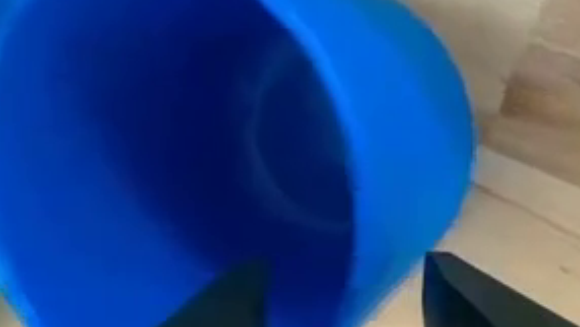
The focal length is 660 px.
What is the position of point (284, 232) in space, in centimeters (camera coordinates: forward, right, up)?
(18.5, -0.1, -1.9)

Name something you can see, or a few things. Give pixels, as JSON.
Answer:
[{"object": "wall", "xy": [412, 208]}]

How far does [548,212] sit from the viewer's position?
0.532 feet

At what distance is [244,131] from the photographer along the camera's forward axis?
7.46 inches

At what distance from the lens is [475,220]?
6.78 inches

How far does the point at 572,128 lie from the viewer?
0.157 m

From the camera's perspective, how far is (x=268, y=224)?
18.6 cm

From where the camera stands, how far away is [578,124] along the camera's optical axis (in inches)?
6.15

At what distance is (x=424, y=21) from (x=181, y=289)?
0.307 feet

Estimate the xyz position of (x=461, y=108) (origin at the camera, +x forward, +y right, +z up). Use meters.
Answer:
(0.165, 0.043, 0.014)

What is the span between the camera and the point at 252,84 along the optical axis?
0.186 meters

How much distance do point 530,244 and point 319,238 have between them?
55mm

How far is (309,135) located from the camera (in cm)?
18.2
